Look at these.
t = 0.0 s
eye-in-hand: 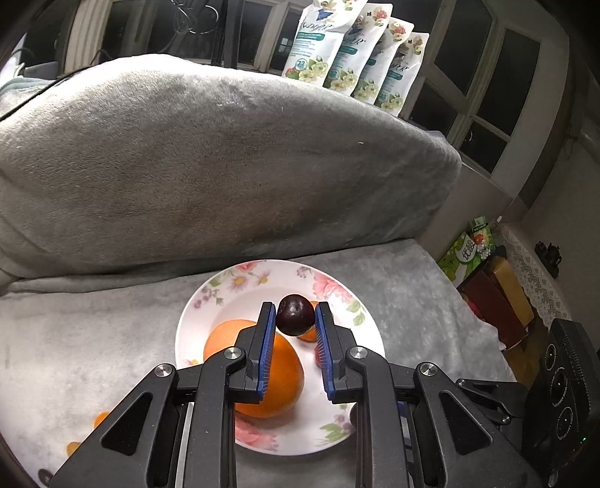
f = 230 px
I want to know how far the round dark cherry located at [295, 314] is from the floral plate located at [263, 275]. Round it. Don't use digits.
Eleven centimetres
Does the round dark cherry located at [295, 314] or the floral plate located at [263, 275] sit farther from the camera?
The floral plate
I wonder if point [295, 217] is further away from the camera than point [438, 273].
No
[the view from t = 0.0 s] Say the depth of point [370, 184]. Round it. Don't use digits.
Twenty-six centimetres
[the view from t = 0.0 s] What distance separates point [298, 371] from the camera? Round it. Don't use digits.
Fourteen centimetres
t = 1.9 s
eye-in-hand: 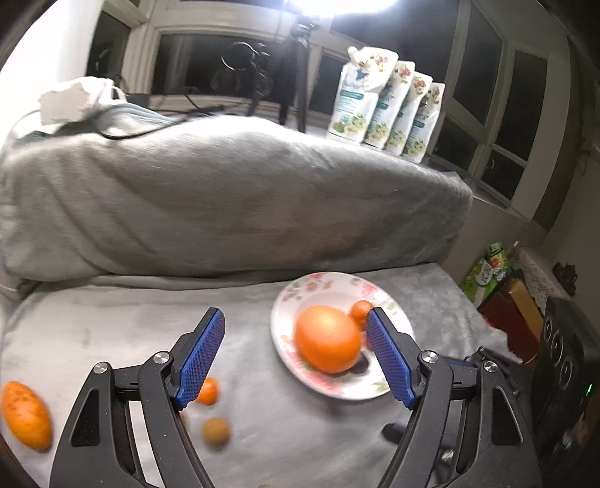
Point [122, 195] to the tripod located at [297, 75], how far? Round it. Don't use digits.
Twenty-eight centimetres
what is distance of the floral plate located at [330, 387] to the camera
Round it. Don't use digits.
Nineteen centimetres
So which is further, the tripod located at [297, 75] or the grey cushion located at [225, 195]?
The tripod
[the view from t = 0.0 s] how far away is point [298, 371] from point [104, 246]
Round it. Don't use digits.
Eighteen centimetres
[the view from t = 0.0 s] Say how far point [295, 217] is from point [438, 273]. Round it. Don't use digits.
Twenty-nine centimetres
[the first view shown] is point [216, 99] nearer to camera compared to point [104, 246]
Yes
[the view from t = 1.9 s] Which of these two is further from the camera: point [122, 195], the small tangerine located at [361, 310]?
The small tangerine located at [361, 310]
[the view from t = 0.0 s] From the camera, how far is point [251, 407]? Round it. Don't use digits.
Twelve centimetres
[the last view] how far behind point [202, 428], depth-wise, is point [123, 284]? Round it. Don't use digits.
Ten centimetres
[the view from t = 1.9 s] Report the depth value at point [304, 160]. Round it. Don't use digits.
Twenty-three centimetres
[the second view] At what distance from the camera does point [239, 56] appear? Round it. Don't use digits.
Sixty-eight centimetres
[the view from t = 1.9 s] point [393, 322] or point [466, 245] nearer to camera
Point [393, 322]
